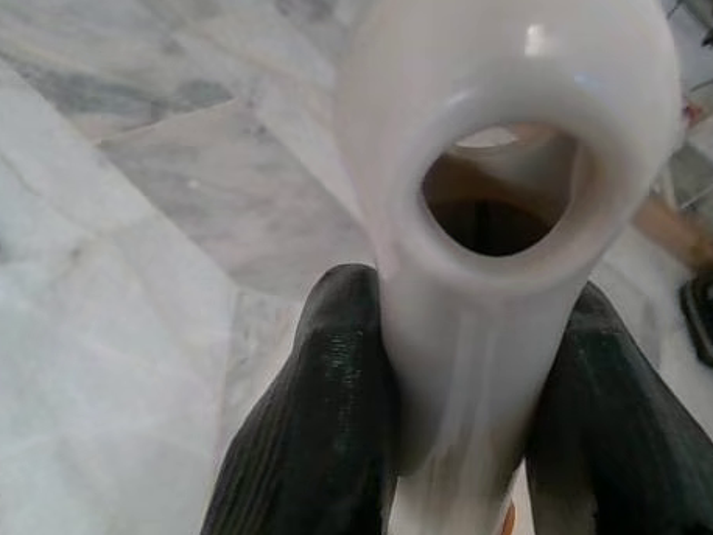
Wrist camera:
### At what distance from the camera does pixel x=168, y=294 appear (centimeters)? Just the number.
90.9

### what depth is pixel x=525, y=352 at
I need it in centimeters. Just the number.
6.6

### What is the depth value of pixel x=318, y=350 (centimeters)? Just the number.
6.9

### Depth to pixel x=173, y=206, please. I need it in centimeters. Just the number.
98.8

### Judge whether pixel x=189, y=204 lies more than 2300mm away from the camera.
no

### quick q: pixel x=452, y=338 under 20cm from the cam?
yes

